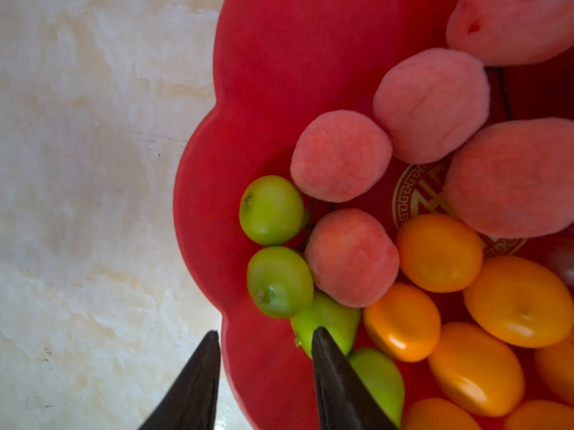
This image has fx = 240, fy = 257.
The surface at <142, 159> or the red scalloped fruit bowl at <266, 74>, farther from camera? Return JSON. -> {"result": "surface at <142, 159>"}
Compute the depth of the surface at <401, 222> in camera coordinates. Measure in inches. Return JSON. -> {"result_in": 5.2}
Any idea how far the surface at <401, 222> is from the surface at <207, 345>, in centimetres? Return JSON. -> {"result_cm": 10.7}
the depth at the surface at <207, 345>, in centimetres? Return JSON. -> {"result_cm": 8.2}
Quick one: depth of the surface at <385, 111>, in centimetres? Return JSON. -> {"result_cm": 9.8}
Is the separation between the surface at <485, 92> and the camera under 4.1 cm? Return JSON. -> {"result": false}
